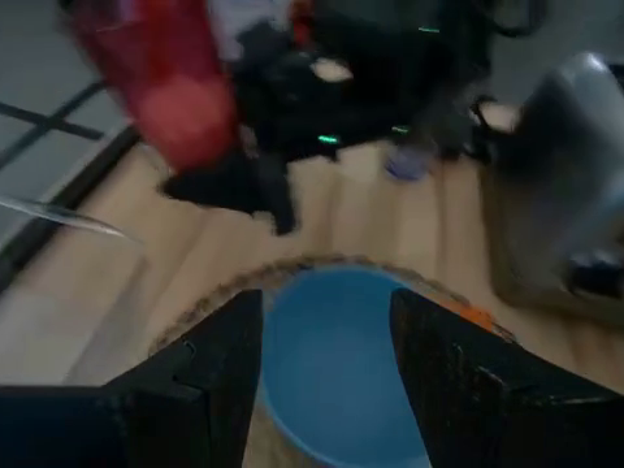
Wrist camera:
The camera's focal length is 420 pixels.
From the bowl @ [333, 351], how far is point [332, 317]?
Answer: I get 1.1 inches.
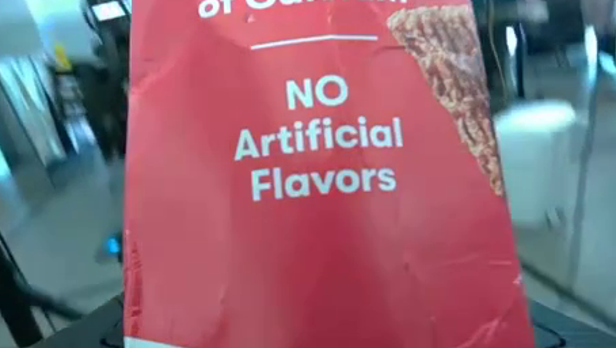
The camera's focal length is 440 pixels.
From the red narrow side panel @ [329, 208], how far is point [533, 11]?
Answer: I get 193.9 inches.
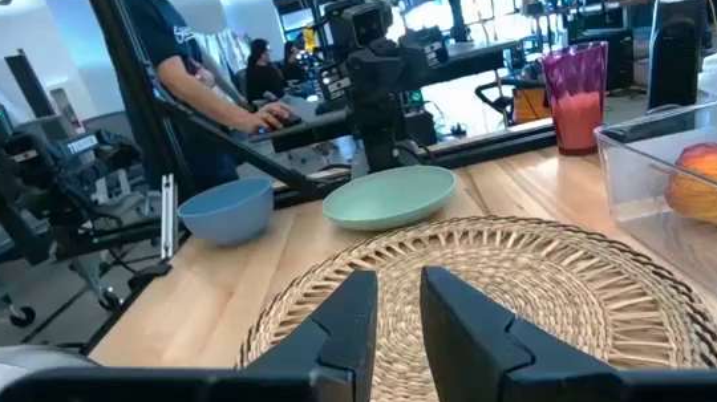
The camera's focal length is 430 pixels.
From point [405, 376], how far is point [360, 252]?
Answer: I get 8.5 inches.
